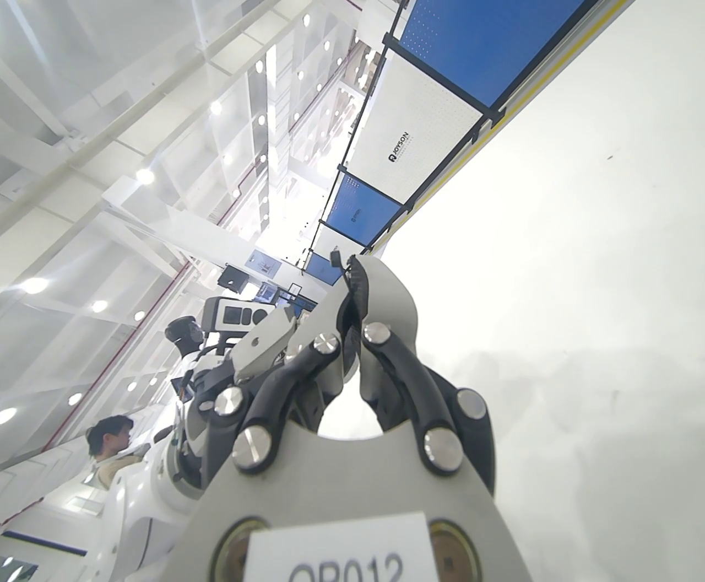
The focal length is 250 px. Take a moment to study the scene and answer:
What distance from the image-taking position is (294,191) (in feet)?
18.130

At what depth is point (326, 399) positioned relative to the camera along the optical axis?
0.297 feet

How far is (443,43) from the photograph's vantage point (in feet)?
5.186

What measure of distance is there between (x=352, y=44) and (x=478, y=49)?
487.0cm

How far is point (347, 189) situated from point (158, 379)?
17.077ft

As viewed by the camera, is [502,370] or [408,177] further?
[408,177]

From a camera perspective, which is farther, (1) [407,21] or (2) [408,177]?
(2) [408,177]

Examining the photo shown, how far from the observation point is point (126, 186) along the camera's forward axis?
120.35 inches

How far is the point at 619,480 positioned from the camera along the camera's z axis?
106mm

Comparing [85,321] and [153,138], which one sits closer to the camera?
[153,138]

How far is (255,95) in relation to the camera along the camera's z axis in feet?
14.161

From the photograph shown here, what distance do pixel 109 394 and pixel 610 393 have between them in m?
6.370

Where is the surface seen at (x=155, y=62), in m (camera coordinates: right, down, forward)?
(-2.780, -2.740, 3.181)

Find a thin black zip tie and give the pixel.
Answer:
(337, 259)

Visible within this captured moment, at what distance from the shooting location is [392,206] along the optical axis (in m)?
3.057

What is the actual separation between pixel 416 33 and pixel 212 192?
14.535 ft

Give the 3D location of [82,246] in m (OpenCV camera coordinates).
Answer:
(-3.826, -0.360, 3.263)

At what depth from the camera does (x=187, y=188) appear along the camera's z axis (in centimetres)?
407.3
